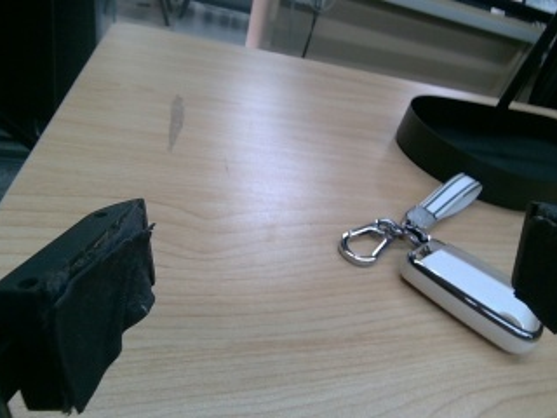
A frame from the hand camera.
Which is closer to the camera if you compare the spot at pixel x=436, y=30 and the spot at pixel x=161, y=337? -> The spot at pixel x=161, y=337 is nearer.
In terms of depth, which comes first from the camera: the spot at pixel x=230, y=176 or the spot at pixel x=463, y=60? -> That's the spot at pixel x=230, y=176.
Along the viewing direction, how far away is the spot at pixel x=94, y=80? Roughly is fine. -> 295 mm, roughly.
